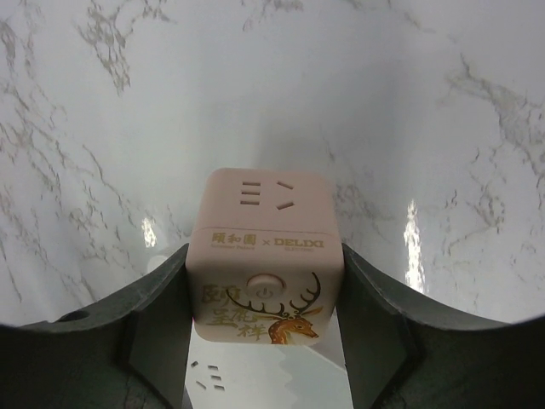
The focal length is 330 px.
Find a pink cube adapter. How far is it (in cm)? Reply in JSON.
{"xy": [266, 248], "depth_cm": 11.4}
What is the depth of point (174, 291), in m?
0.106
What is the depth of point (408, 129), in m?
0.164
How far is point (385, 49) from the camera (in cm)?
16.0
